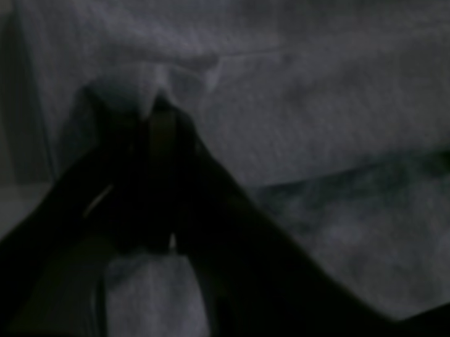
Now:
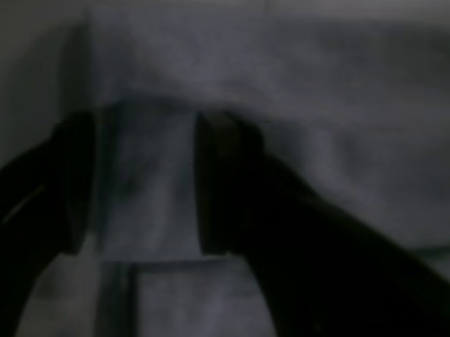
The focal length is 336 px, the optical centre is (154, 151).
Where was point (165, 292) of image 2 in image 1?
[129, 306]
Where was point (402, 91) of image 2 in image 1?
[366, 49]
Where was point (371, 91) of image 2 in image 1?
[330, 55]
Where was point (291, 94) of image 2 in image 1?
[237, 75]
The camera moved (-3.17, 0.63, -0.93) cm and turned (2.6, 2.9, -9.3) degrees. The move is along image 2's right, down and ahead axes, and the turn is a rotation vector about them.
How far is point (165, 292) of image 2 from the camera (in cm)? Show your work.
Same point in image 1: (129, 306)
Lens distortion: small
With the camera's turn undone = (129, 306) rotated by (-2.6, -2.9, 9.3) degrees = (84, 318)
Parallax in x = 84 - 165 = -81 px
Pixels from centre = 84 - 154 = -70 px
Depth = (focal length * move right - pixels from centre * move ahead) / parallax = (336 * (-3.17) - (-70) * (-0.93)) / (-81) = (-1065.12 - 65.1) / (-81) = -1130.22 / (-81) = 14.0 cm
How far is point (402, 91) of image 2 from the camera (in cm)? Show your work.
Same point in image 1: (366, 49)
Lens distortion: small
With the camera's turn undone = (366, 49) rotated by (-2.6, -2.9, 9.3) degrees = (353, 101)
Parallax in x = 353 - 402 = -49 px
Pixels from centre = 353 - 154 = 199 px
Depth = (focal length * move right - pixels from centre * move ahead) / parallax = (336 * (-3.17) - 199 * (-0.93)) / (-49) = (-1065.12 - (-185.07)) / (-49) = -880.05 / (-49) = 18.0 cm
